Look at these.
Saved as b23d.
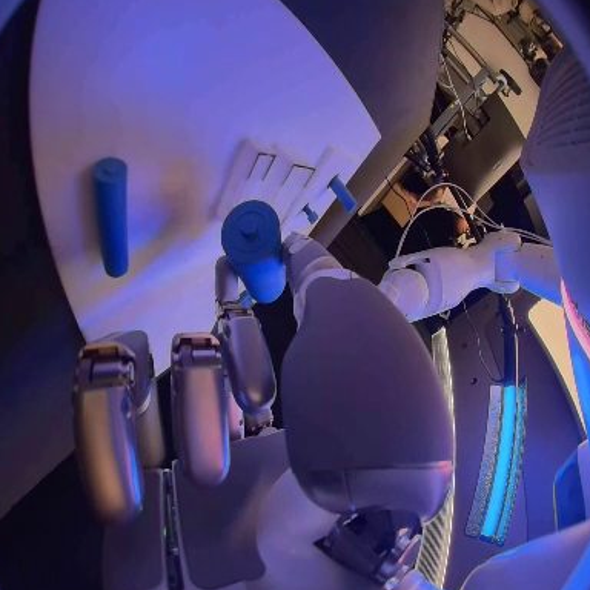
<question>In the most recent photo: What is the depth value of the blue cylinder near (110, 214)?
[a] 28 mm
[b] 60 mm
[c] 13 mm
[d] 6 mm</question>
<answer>[b] 60 mm</answer>
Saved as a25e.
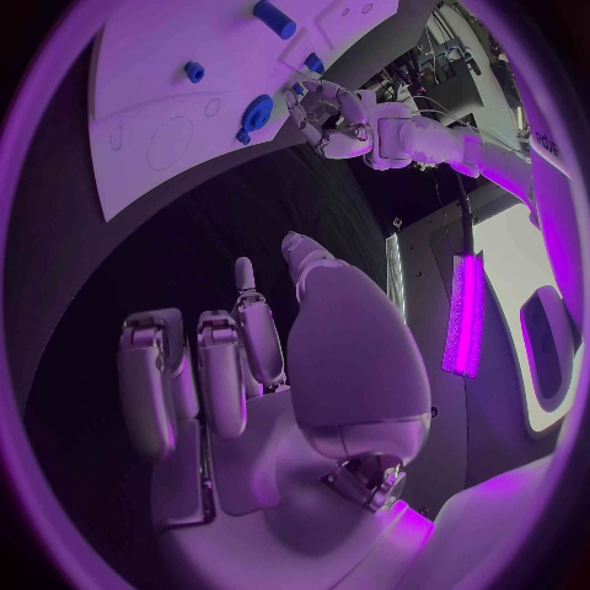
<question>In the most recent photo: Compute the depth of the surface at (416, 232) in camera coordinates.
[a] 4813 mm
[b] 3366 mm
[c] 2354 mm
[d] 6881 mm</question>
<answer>[c] 2354 mm</answer>
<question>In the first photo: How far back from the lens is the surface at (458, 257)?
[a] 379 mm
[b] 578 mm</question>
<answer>[a] 379 mm</answer>
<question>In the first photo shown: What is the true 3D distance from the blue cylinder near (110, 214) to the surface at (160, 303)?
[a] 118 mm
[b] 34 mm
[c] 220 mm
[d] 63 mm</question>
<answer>[a] 118 mm</answer>
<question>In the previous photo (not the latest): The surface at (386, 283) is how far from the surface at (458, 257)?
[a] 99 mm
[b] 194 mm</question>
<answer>[b] 194 mm</answer>
